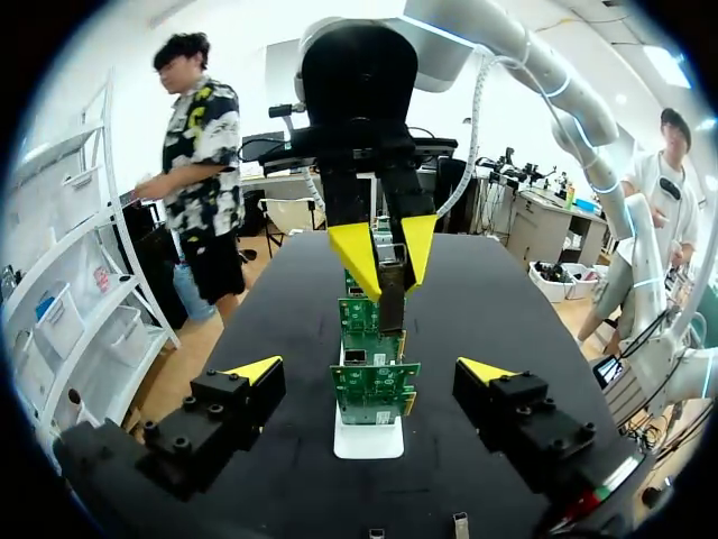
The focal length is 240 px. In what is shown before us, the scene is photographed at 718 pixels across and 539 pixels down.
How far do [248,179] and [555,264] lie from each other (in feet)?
10.247

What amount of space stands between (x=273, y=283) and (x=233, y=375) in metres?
0.461

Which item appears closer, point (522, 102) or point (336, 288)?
point (336, 288)

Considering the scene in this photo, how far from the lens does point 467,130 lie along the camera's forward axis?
230.0 centimetres

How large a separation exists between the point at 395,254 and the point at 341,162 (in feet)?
0.225

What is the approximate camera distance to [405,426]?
0.245m

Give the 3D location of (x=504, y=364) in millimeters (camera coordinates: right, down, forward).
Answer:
(217, 144, 315)

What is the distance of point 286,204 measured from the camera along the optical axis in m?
1.481

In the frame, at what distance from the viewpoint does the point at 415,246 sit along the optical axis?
0.378 ft

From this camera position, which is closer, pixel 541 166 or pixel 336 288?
pixel 336 288

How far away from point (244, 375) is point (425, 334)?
342 mm

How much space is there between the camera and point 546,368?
29.2 cm

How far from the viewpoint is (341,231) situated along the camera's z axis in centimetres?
11.2

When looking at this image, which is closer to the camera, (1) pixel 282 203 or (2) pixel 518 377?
(2) pixel 518 377

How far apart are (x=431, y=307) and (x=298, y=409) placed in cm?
29.8

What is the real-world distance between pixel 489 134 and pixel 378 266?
312.6 centimetres

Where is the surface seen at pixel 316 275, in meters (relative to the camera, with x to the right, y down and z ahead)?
(-0.119, 0.002, 0.530)

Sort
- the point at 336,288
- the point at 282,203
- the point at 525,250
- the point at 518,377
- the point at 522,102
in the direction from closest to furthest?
the point at 518,377 < the point at 336,288 < the point at 282,203 < the point at 525,250 < the point at 522,102

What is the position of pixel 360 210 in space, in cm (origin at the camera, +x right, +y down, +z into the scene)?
(-0.4, -3.2, 11.6)

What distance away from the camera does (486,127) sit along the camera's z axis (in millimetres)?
2227

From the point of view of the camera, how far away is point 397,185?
127 mm

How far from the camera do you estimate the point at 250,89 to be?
204.8 cm

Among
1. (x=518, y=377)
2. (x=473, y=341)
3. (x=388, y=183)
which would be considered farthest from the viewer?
(x=473, y=341)
